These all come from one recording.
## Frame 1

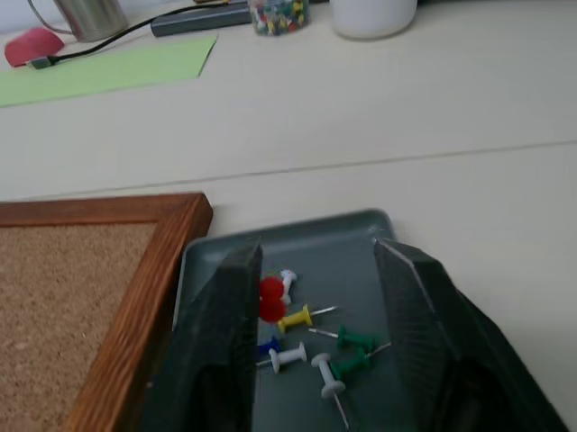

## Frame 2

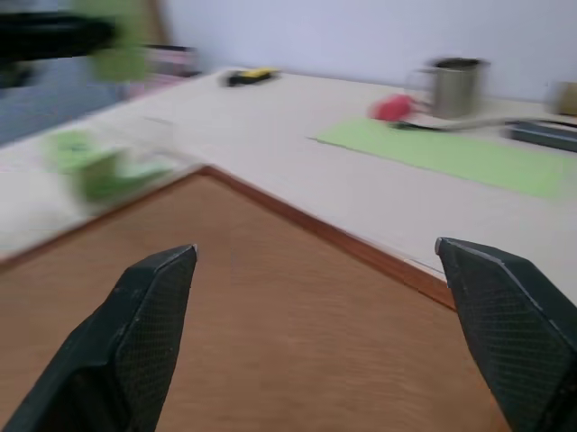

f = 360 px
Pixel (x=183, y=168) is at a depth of 450mm.
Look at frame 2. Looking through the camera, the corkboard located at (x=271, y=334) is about 226mm away.
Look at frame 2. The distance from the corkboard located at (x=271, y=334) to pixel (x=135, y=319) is 173mm.
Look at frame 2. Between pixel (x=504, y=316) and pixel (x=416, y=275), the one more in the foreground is pixel (x=504, y=316).
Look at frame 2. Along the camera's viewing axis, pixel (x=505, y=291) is 72mm out.
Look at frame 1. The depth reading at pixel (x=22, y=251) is 184mm.
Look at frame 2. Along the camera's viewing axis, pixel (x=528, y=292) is 66mm out.
